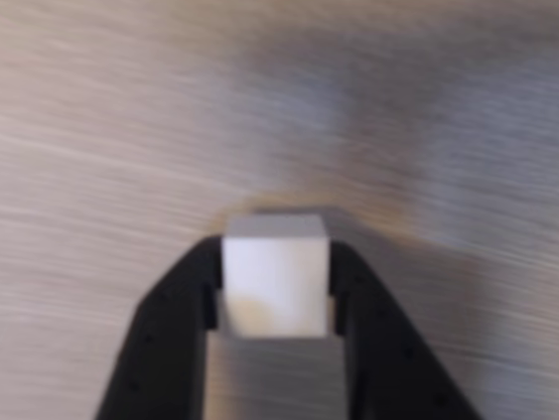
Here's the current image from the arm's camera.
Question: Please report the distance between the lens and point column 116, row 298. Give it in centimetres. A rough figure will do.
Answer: I'd say 12 cm.

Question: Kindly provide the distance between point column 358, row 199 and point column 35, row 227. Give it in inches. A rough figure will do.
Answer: Around 4 in.

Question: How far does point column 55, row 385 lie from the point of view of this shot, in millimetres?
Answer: Point column 55, row 385 sits about 118 mm away.

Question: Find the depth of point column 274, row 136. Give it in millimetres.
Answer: Approximately 117 mm.

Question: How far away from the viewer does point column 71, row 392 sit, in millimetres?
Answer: 119 mm or so.

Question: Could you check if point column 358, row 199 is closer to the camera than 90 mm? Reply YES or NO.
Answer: NO.

